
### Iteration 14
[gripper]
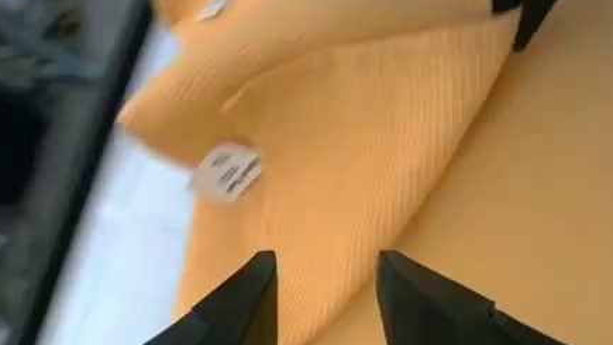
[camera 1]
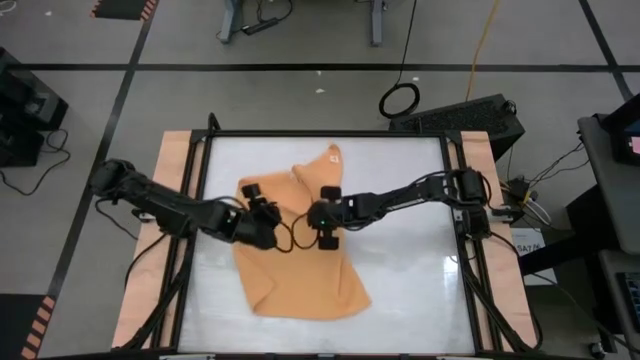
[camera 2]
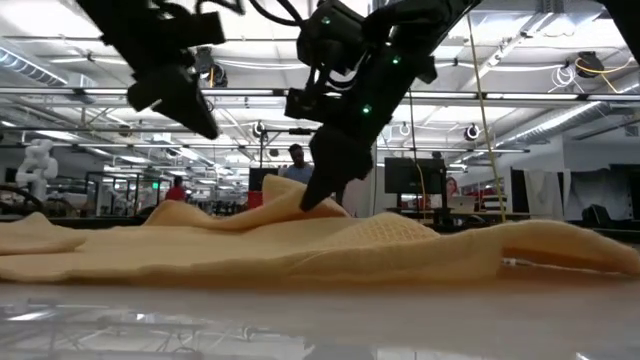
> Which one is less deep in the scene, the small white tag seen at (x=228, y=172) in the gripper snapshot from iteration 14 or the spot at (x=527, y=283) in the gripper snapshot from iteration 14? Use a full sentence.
Comparing how far the small white tag seen at (x=228, y=172) in the gripper snapshot from iteration 14 and the spot at (x=527, y=283) in the gripper snapshot from iteration 14 are from the camera, the nearer is the spot at (x=527, y=283) in the gripper snapshot from iteration 14.

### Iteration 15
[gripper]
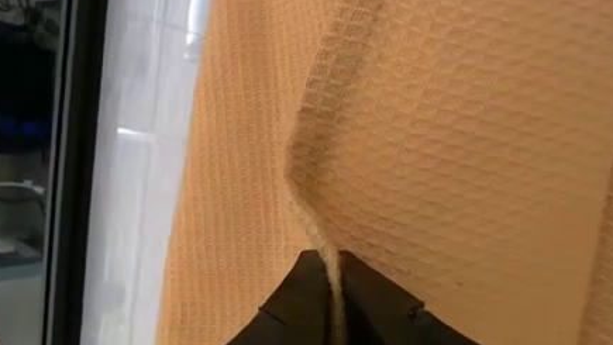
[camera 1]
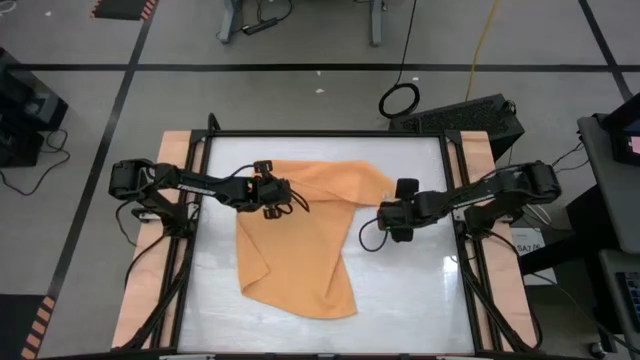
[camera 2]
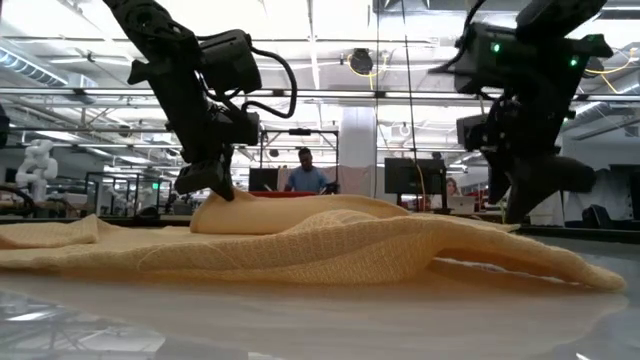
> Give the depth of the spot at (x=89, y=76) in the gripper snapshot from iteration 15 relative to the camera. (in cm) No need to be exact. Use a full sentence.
The z-distance from the camera to the spot at (x=89, y=76) in the gripper snapshot from iteration 15 is 28 centimeters.
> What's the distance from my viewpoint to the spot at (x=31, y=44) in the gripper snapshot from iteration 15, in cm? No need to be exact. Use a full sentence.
The spot at (x=31, y=44) in the gripper snapshot from iteration 15 is at a depth of 197 centimeters.
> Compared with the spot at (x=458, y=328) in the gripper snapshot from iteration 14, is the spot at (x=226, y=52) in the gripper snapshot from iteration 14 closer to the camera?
no
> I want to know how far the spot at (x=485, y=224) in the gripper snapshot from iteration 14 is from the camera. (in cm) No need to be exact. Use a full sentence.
Measured from the camera, the spot at (x=485, y=224) in the gripper snapshot from iteration 14 is 22 centimeters away.
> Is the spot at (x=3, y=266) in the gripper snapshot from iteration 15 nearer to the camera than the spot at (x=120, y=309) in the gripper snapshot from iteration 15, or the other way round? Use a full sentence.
Looking at the spot at (x=120, y=309) in the gripper snapshot from iteration 15 and the spot at (x=3, y=266) in the gripper snapshot from iteration 15, the camera sits closer to the spot at (x=120, y=309) in the gripper snapshot from iteration 15.
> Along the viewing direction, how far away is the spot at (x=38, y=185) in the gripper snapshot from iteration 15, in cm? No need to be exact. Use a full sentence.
The camera's distance to the spot at (x=38, y=185) in the gripper snapshot from iteration 15 comes out to 204 centimeters.
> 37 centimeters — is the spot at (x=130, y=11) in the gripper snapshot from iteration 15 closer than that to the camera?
yes
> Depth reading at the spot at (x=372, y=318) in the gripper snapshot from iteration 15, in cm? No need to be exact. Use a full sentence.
Seen from the camera, the spot at (x=372, y=318) in the gripper snapshot from iteration 15 lies at a depth of 7 centimeters.
